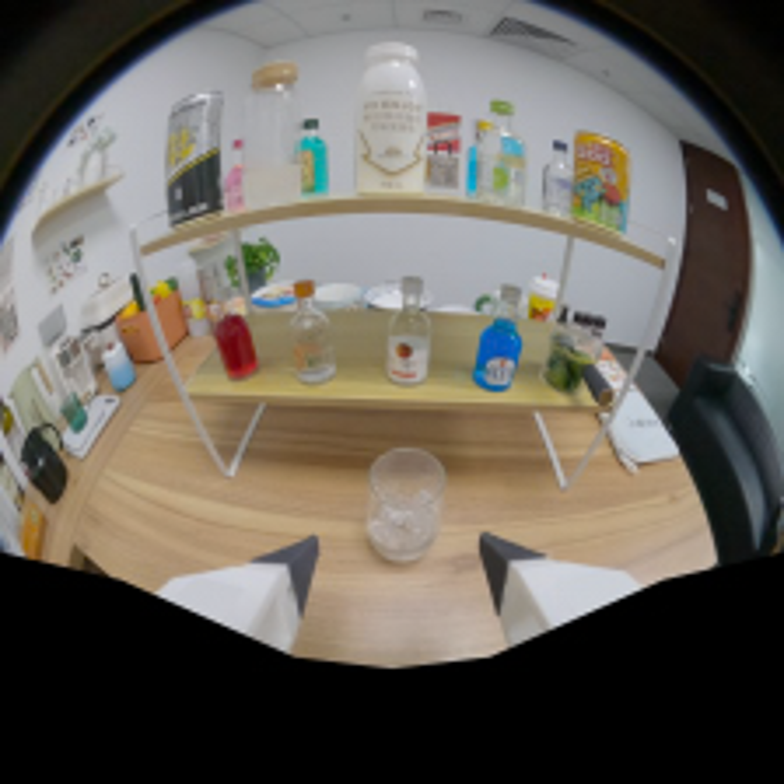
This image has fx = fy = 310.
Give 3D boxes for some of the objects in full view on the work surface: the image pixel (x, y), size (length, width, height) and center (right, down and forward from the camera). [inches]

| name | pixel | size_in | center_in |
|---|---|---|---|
| clear glass cup | [407, 484] | [2.7, 2.5, 5.3] | [0.4, 4.8, 10.9] |

